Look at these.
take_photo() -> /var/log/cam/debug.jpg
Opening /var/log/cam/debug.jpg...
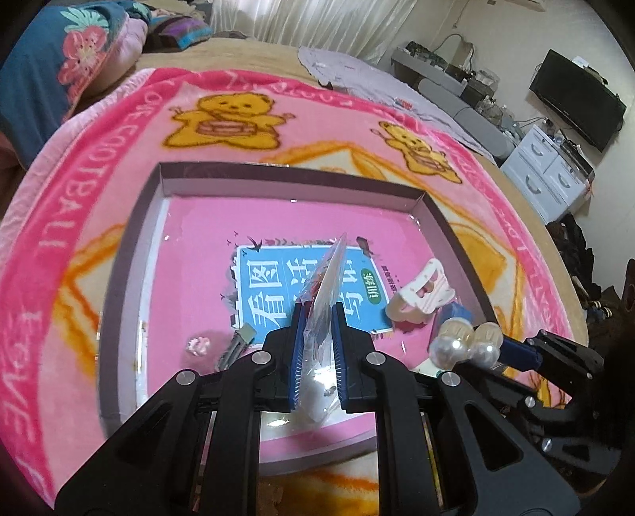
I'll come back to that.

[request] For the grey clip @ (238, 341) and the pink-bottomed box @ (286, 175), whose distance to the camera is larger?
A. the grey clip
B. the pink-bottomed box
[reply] B. the pink-bottomed box
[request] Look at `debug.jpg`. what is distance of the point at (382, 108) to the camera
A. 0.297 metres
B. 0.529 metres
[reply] B. 0.529 metres
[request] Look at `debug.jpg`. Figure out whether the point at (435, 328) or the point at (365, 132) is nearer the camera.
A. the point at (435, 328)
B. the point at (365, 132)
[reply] A. the point at (435, 328)
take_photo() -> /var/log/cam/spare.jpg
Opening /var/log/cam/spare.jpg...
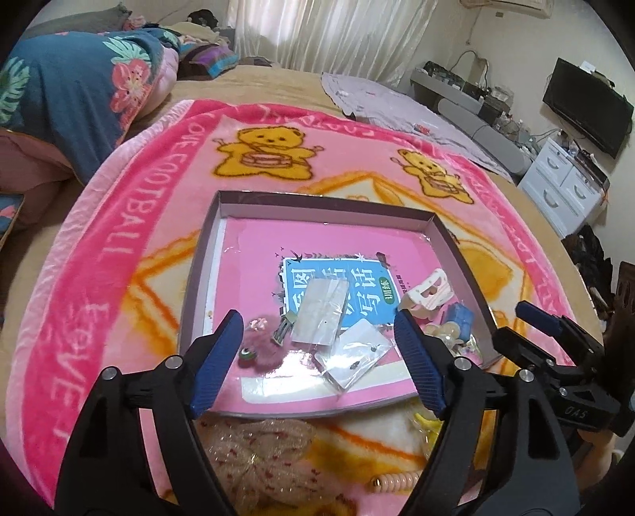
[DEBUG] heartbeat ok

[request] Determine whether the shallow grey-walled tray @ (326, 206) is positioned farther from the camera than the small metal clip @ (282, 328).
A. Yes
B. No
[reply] A. Yes
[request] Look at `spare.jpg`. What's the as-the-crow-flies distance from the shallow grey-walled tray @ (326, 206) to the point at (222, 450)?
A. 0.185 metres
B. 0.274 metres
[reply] B. 0.274 metres
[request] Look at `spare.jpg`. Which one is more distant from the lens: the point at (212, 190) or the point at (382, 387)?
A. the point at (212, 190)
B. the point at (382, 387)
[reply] A. the point at (212, 190)
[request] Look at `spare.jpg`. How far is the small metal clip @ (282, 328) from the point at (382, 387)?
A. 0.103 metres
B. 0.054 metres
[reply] A. 0.103 metres
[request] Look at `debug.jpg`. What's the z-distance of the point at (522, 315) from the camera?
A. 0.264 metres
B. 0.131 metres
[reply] A. 0.264 metres
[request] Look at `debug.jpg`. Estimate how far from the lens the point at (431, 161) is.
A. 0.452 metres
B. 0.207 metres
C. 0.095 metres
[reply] A. 0.452 metres
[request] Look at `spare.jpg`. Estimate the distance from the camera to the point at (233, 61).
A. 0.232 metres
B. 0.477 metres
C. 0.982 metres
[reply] C. 0.982 metres
